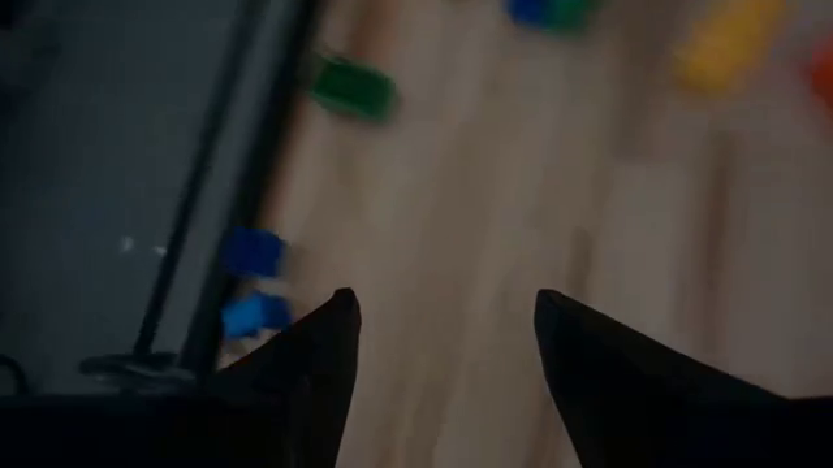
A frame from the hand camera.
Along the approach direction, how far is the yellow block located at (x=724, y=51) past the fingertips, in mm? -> around 163mm
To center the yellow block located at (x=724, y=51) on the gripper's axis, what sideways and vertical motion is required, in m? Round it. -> right 0.16m, up 0.07m
